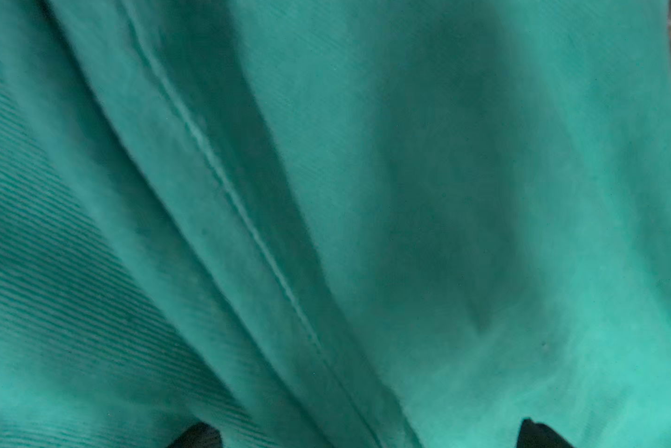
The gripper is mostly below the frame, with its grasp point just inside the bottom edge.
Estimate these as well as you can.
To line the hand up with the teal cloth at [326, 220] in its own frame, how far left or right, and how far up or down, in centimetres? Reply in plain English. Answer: Move the gripper 1.3 centimetres to the left and 5.5 centimetres up.
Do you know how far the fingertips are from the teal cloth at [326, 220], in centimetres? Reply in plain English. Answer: Around 6.4 centimetres, I'd say.
